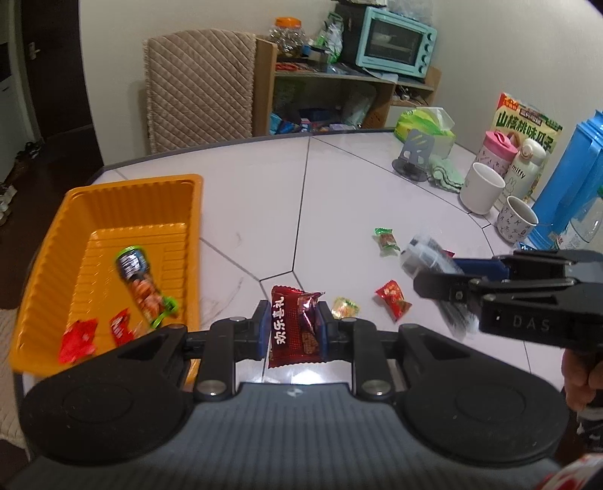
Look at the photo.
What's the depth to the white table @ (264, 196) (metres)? 0.456 metres
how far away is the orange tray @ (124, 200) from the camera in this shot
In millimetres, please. 346 millimetres
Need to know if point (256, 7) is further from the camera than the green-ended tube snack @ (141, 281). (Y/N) Y
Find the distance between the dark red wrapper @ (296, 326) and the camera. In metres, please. 0.148 metres
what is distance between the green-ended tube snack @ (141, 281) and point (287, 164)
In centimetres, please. 35.4 centimetres
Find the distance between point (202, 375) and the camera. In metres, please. 0.065 metres
